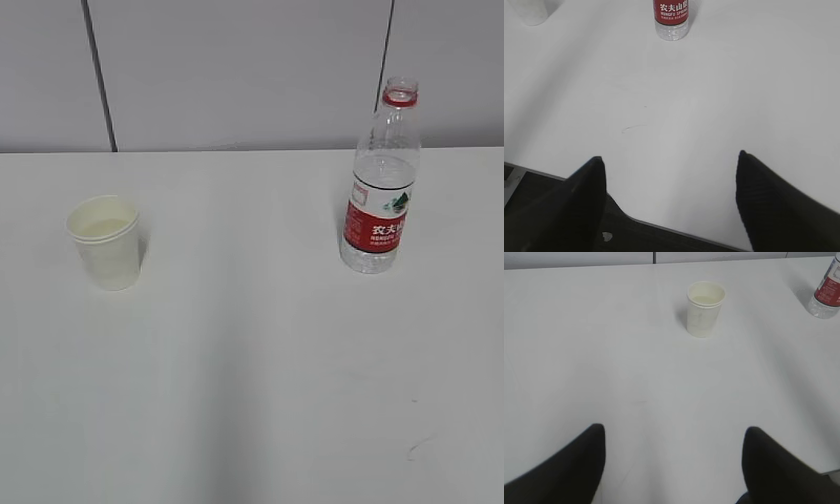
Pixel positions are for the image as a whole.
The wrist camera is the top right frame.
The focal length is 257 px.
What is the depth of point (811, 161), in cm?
35.1
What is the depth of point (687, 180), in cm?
34.2
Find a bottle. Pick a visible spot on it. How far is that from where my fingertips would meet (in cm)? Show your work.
Where the fingertips would meet: at (670, 170), depth ~ 12.1 cm
Bottle: at (671, 18), depth ~ 45.8 cm
Forward = object depth - fingertip depth = 45.8 - 12.1 = 33.7 cm
Right of the fingertips ~ -0.2 cm
Down from the fingertips ~ -19.9 cm
Total distance = sqrt(forward**2 + right**2 + down**2) = sqrt(33.7**2 + (-0.2)**2 + (-19.9)**2) = 39.1 cm
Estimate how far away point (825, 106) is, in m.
0.399
